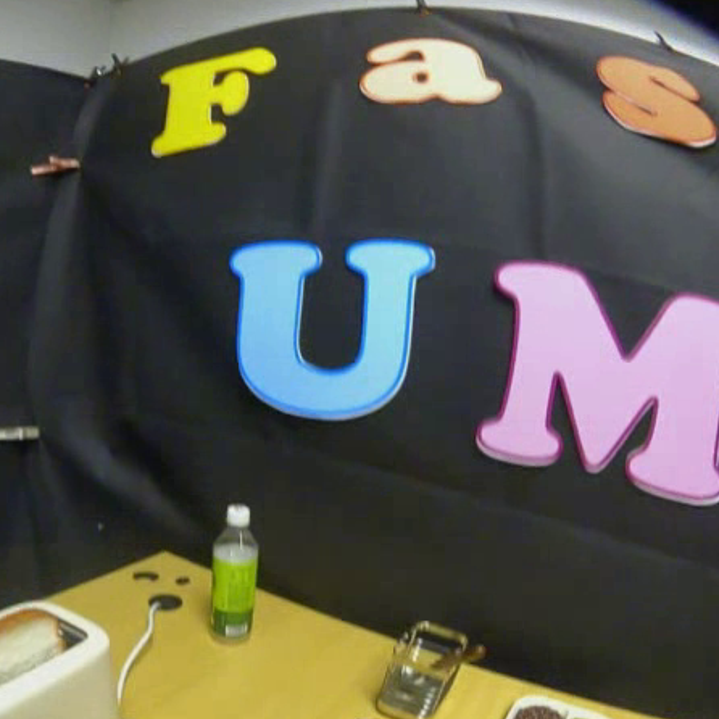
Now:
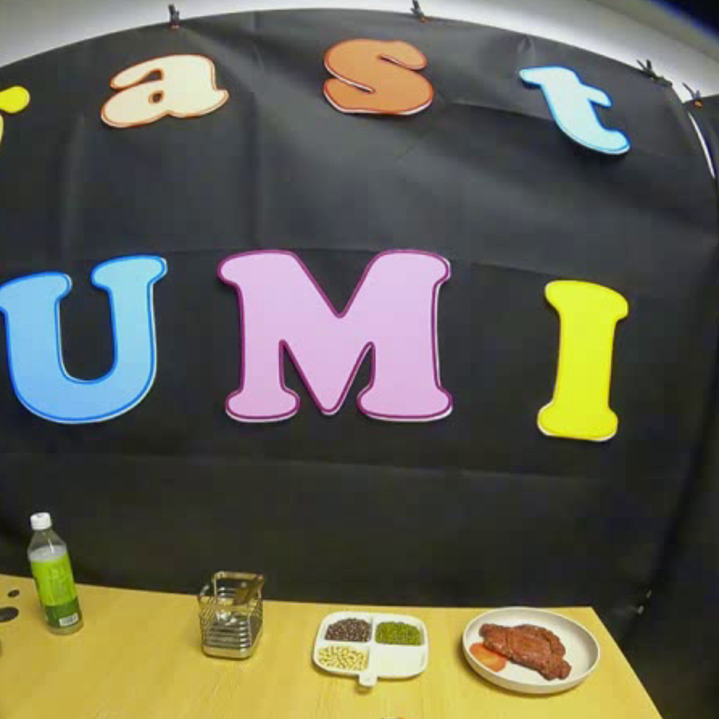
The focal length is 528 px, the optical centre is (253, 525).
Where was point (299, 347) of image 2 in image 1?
[574, 384]
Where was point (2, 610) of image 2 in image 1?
[165, 596]
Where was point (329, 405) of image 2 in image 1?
[594, 460]
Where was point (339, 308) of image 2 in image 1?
[627, 349]
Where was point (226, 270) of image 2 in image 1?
[504, 277]
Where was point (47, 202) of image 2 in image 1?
[300, 168]
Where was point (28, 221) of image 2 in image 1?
[277, 185]
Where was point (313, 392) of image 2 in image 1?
[580, 441]
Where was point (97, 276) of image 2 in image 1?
[353, 256]
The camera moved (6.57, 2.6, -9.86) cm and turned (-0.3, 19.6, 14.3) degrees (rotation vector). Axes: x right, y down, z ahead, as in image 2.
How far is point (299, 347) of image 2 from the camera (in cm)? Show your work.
Same point in image 1: (574, 384)
Lens distortion: too large to triangulate
Depth by eye ≈ 73.9 cm
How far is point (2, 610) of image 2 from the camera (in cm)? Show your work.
Same point in image 1: (165, 596)
Lens distortion: too large to triangulate
Depth by eye ≈ 85.5 cm
